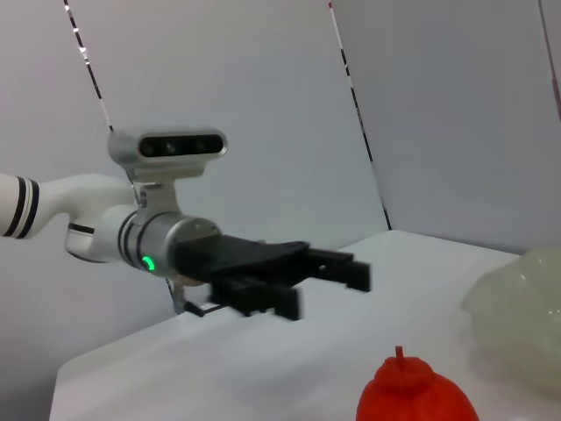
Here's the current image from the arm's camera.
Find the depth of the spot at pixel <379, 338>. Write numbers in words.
Fifty-eight centimetres.
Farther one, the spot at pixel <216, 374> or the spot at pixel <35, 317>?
The spot at pixel <35, 317>.
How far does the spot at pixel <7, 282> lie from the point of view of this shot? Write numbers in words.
Eighty centimetres.
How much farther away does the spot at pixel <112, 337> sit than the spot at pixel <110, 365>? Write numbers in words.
Twelve centimetres.
